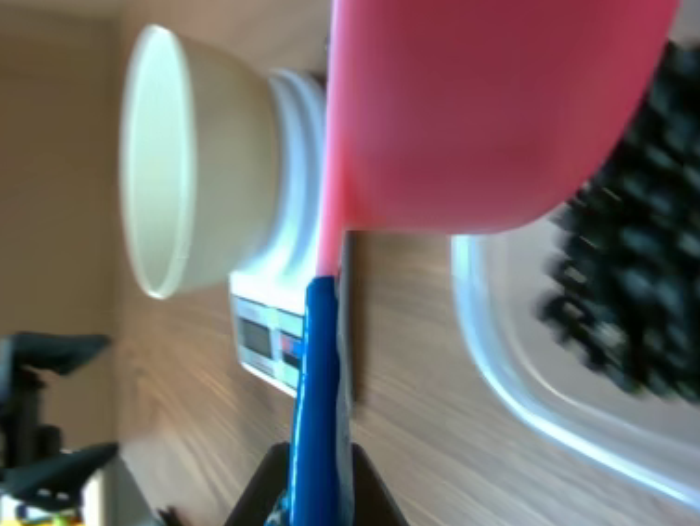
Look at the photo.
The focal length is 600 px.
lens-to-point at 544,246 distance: 7.0 inches
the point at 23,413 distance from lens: 19.0 inches
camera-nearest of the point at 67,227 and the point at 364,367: the point at 364,367
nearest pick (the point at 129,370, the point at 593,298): the point at 593,298
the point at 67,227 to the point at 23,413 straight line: 24.9 inches
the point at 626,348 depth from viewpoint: 6.2 inches
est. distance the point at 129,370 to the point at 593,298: 37.1 inches
